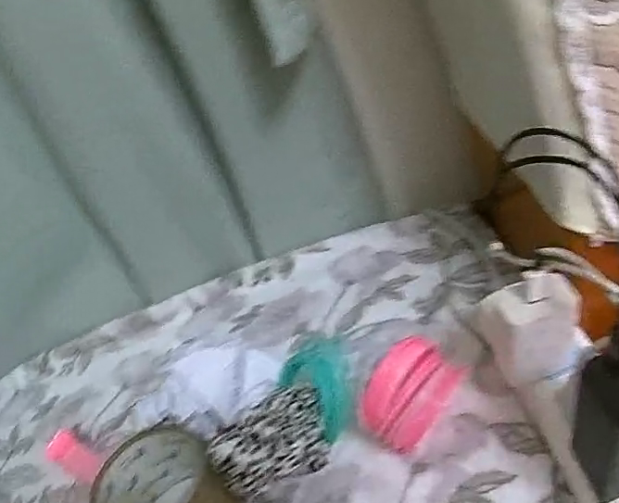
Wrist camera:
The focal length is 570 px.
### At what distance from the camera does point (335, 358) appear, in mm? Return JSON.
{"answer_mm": 330}

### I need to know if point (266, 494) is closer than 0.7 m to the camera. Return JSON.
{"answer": true}

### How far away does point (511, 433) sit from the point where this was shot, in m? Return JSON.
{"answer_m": 0.308}

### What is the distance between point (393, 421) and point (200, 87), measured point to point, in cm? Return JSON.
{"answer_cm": 26.7}

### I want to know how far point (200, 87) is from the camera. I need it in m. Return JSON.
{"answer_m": 0.405}

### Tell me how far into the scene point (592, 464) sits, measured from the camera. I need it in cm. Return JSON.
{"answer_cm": 23.2}

